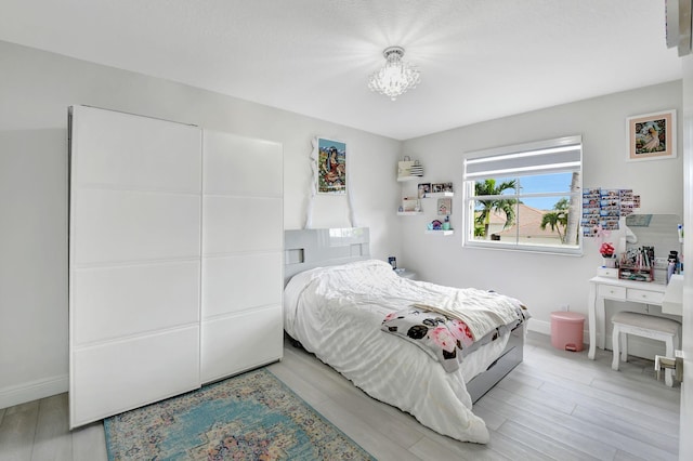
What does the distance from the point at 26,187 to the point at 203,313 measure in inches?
61.2

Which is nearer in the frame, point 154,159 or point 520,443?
point 520,443

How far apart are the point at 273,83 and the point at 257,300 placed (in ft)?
6.51

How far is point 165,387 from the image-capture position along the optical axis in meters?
2.43

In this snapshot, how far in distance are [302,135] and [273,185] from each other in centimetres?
120

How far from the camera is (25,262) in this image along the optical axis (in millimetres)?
2424

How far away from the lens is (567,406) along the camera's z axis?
238cm

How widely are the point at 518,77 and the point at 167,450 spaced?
3788 millimetres

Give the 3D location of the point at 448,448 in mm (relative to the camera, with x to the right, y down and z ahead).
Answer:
(600, 1279, 1941)

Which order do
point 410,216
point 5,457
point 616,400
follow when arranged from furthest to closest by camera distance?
1. point 410,216
2. point 616,400
3. point 5,457

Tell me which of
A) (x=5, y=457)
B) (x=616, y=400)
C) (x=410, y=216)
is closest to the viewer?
(x=5, y=457)

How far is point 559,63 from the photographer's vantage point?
2.64m

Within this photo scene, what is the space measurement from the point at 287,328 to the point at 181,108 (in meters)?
2.36

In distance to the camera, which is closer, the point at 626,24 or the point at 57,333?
the point at 626,24

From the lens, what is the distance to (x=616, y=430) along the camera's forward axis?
2.12m

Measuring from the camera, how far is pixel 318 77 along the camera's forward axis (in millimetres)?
2928

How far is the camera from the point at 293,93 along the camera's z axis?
3.30 m

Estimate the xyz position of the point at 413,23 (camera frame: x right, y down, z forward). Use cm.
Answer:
(43, -134, 215)

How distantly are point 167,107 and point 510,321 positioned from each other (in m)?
3.49

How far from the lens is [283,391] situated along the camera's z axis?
2.56 meters

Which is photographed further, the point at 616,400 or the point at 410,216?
the point at 410,216

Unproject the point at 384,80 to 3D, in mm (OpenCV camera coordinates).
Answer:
(294, -1147, 2533)

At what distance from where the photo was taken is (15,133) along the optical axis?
2.38 meters
